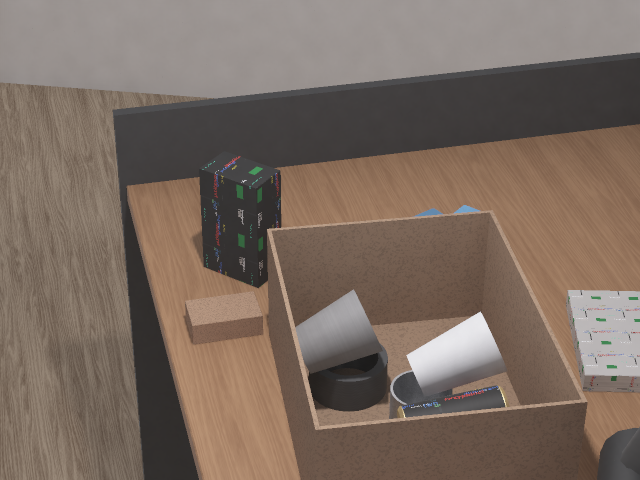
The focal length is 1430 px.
Measured from the camera, the box located at (238, 216) is 199 cm away.
Measured from the camera, the point at (479, 124) is 237 cm away.
The estimated depth of the cup located at (457, 357) from the camera is 167 cm.
